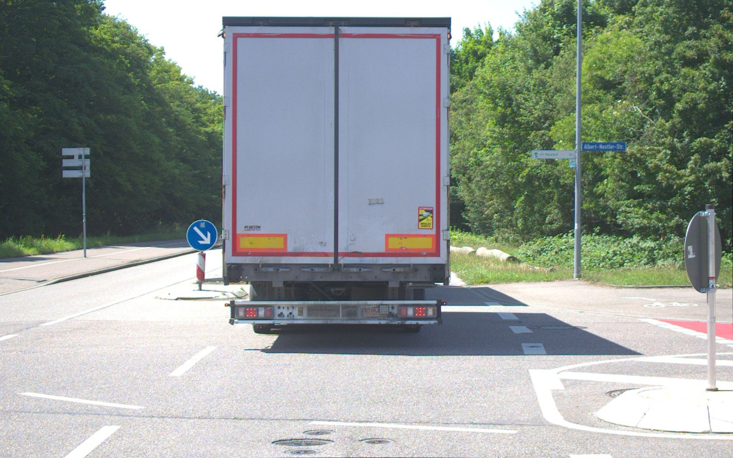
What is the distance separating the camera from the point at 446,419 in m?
9.80

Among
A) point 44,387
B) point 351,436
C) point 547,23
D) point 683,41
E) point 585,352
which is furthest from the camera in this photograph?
point 547,23

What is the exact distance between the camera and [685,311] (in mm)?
21659

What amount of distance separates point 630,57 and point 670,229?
8117mm

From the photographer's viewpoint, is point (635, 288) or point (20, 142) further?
point (20, 142)

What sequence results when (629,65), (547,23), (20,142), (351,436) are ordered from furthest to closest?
(20,142) → (547,23) → (629,65) → (351,436)

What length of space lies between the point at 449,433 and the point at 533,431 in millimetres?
592

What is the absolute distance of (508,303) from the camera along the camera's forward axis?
24105 mm

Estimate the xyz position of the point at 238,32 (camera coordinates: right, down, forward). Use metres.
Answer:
(-1.35, -2.06, 14.12)

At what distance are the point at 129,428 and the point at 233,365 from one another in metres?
4.16

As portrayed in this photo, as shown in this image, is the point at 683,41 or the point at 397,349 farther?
the point at 683,41

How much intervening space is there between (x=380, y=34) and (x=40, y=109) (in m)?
59.0

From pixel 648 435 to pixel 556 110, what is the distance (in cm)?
4423

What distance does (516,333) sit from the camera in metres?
17.6

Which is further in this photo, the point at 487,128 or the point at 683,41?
the point at 487,128

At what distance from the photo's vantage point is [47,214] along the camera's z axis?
2637 inches

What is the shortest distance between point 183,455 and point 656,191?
28.7m

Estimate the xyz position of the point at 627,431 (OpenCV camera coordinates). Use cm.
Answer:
(184, 143, 914)

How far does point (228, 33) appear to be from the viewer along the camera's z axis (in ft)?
46.2

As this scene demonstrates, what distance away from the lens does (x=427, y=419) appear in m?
9.85

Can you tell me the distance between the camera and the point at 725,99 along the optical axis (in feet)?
107

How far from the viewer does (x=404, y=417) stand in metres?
9.92

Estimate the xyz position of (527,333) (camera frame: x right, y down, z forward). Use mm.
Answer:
(2203, 1461, 17621)
